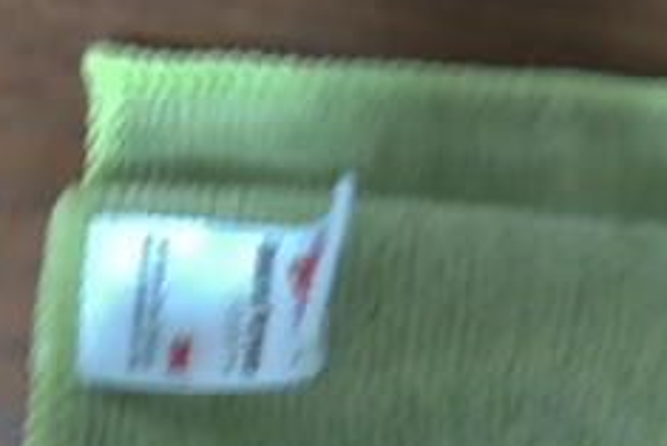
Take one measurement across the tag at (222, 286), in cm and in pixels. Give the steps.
Actual size ≈ 3.4 cm
Edges: (79, 294), (331, 281)
Size in the image = √((331 − 79)² + (294 − 281)²) = 252 px
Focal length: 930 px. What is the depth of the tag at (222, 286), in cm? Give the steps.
Depth = focal length × actual size / size in the image = 930 × 3.4 / 252 = 12.5 cm
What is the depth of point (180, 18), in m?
0.140
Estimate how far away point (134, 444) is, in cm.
12.9
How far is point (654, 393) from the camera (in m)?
0.139
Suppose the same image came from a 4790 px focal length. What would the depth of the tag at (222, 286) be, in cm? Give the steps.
Depth = focal length × actual size / size in the image = 4790 × 3.4 / 252 = 64.6 cm
